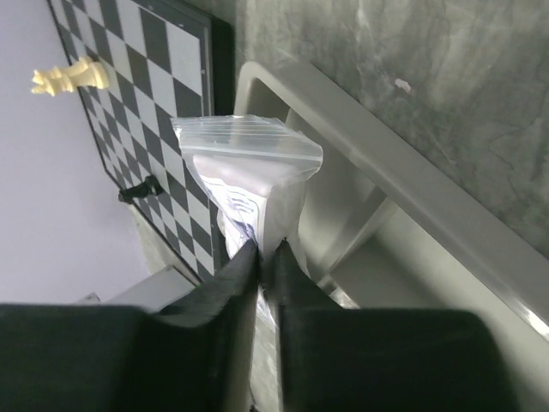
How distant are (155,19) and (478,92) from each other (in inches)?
7.81

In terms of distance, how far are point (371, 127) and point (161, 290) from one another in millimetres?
470

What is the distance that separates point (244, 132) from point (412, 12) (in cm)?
7.6

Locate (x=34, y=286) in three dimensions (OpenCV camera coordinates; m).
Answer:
(-0.444, 0.148, 0.601)

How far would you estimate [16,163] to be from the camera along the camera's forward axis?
457 millimetres

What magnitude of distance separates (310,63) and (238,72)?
0.063 metres

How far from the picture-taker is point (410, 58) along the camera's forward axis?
0.129 metres

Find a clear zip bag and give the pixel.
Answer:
(249, 163)

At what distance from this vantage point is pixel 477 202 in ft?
0.434

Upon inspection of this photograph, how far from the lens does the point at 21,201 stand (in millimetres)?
493

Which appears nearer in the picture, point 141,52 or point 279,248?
point 279,248

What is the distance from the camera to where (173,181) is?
325 mm

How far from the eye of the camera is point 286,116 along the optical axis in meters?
0.190

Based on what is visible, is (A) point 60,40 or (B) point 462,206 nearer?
(B) point 462,206

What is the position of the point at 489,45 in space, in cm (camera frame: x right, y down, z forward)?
(6.8, -5.2, 10.8)

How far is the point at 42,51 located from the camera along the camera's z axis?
402 millimetres

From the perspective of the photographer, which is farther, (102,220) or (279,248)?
(102,220)

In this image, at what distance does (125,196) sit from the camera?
0.344m
